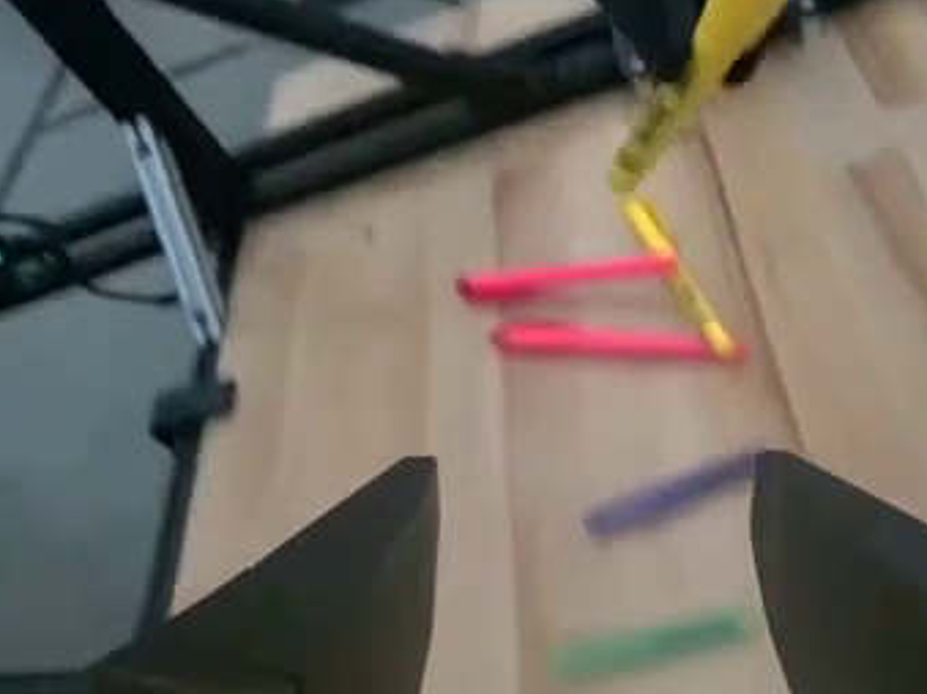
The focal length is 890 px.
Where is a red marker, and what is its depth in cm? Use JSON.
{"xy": [485, 288], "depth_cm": 50.9}
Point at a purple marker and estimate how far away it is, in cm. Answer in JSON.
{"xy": [674, 495], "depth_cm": 39.5}
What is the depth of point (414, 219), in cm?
58.9
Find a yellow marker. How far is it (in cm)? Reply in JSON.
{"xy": [643, 219], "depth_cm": 49.4}
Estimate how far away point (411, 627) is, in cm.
8.6
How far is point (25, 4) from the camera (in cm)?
51.6
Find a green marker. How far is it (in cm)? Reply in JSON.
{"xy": [624, 651], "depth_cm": 36.5}
